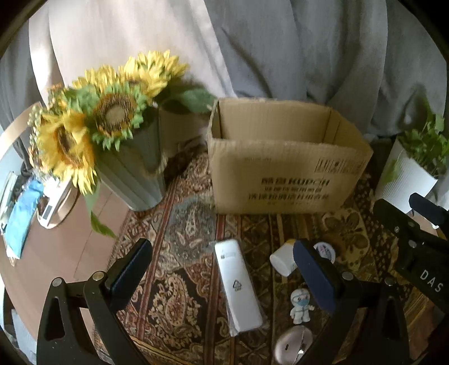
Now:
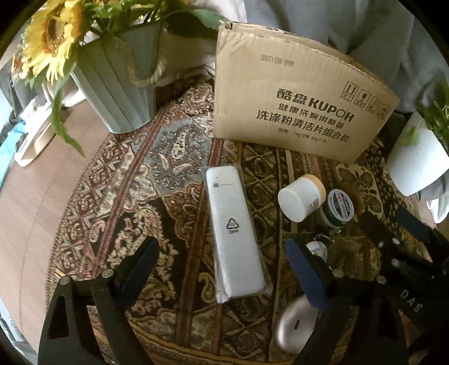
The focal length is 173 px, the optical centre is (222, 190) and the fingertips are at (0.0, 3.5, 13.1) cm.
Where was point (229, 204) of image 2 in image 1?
[233, 270]
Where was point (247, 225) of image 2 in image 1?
[247, 283]
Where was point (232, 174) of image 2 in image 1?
[233, 246]
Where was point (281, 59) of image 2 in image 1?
[260, 158]
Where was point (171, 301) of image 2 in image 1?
[198, 337]
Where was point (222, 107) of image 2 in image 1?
[220, 196]
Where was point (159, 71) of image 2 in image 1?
[164, 161]
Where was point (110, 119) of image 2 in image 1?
[130, 202]
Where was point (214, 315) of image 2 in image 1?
[229, 344]
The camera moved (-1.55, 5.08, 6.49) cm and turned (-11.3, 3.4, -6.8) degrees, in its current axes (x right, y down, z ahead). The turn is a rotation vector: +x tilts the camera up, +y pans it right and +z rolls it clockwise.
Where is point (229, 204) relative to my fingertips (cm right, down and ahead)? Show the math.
Match in image 1: (233, 270)
Lens distortion: too large to triangulate
Depth ≈ 16.9 cm
Right of the camera = (x - centre x) * depth / focal length = (229 - 222) * 16.9 / 173 = 0.7 cm
Down from the camera = (y - centre y) * depth / focal length = (204 - 190) * 16.9 / 173 = 1.4 cm
From the fingertips = (right, down, depth) - fingertips = (0.7, 1.4, 16.9) - (0.0, 3.5, 13.1) = (0.7, -2.1, 3.8) cm
Between the fingers? no
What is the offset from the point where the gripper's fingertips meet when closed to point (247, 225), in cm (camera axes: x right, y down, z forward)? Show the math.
Match in image 1: (247, 283)
Lens distortion: significant, but it mostly cancels in the depth
Without the rotation = (247, 283) rotated by (11.3, -3.4, 6.8) degrees = (227, 244)
Disparity in x = 227 - 247 = -20 px
Pixels from centre = 227 - 222 = 5 px
Depth = (focal length * move right - pixels from centre * move ahead) / disparity = (173 * (-1.55) - 5 * 6.49) / (-20) = (-268.15 - 32.45) / (-20) = -300.6 / (-20) = 15.0 cm
Right of the camera ≈ 2.2 cm
Down from the camera ≈ 3.2 cm
From the fingertips = (right, down, depth) - fingertips = (2.2, 3.2, 15.0) - (0.0, 3.5, 13.1) = (2.2, -0.3, 1.9) cm
Between the fingers? no
